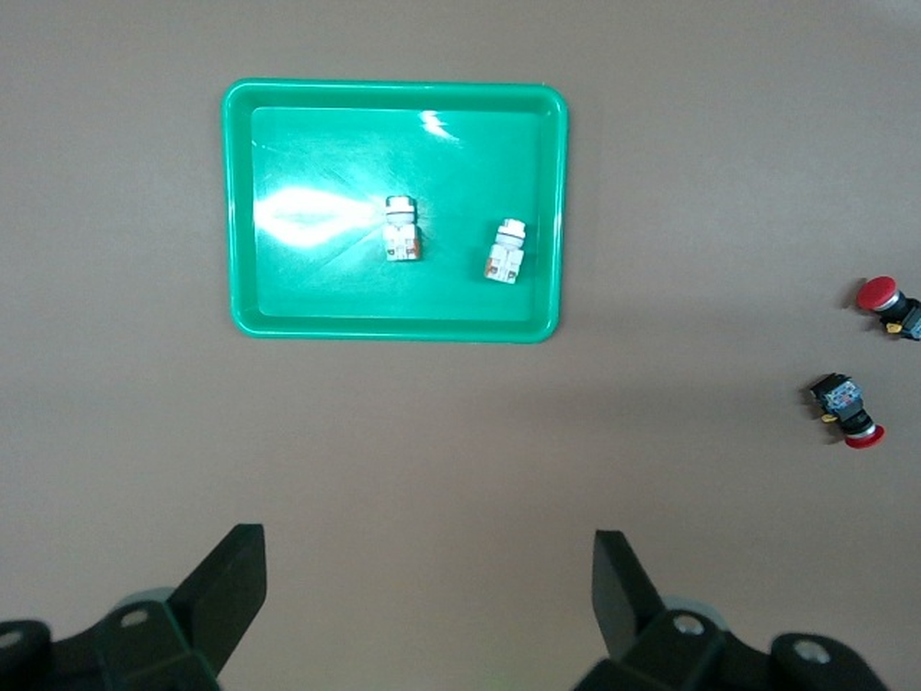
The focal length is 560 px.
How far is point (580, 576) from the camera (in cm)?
65.2
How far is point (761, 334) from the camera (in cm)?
60.5
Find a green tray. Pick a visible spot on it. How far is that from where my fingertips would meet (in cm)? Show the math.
Where the fingertips would meet: pixel (430, 562), depth ≈ 16.4 cm
Green tray: pixel (318, 151), depth ≈ 56.7 cm
Ahead = object depth - fingertip depth = 56.7 - 16.4 = 40.3 cm
Right of the fingertips ≈ -13.9 cm
Down from the fingertips ≈ -26.6 cm
Distance = √(ahead² + right² + down²) = √(40.3² + (-13.9)² + (-26.6)²) = 50.2 cm
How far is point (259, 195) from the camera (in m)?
0.574
